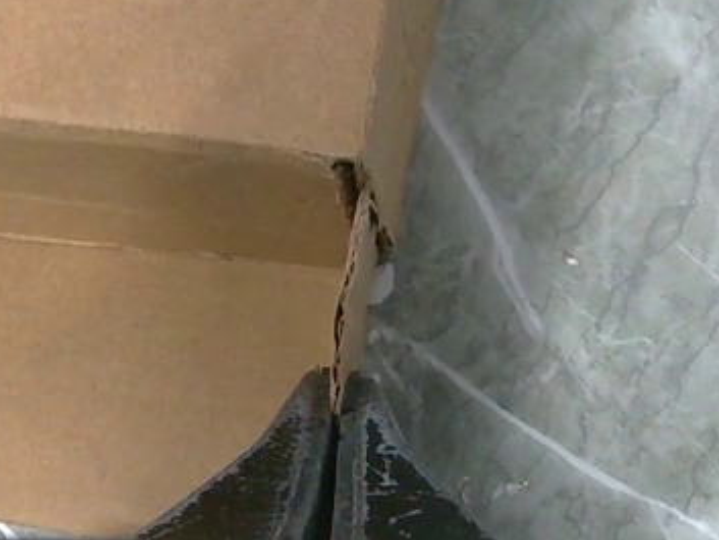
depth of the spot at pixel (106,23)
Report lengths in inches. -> Approximately 4.8 inches.
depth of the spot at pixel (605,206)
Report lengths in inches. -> Approximately 6.9 inches.
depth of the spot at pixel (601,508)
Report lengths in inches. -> Approximately 6.4 inches.
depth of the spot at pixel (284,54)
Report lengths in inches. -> Approximately 4.7 inches.
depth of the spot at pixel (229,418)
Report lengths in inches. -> Approximately 6.5 inches.
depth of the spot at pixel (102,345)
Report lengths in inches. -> Approximately 6.7 inches.
